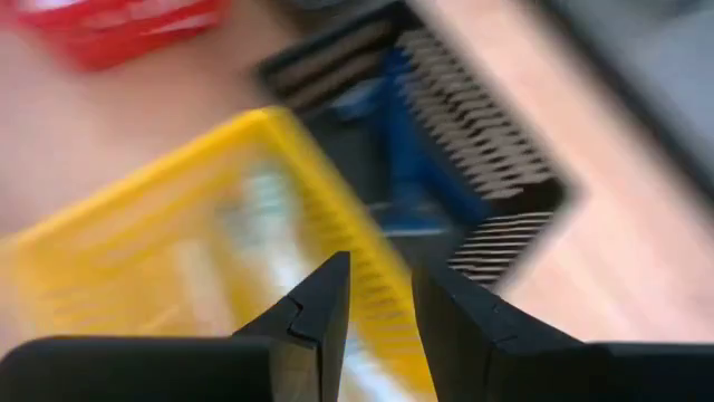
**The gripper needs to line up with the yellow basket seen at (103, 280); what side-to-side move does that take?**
Roughly 0.125 m left.

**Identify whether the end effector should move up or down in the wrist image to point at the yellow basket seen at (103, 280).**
Down, in the camera frame.

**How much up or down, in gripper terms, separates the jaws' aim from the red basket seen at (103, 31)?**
Jog 0.072 m up.

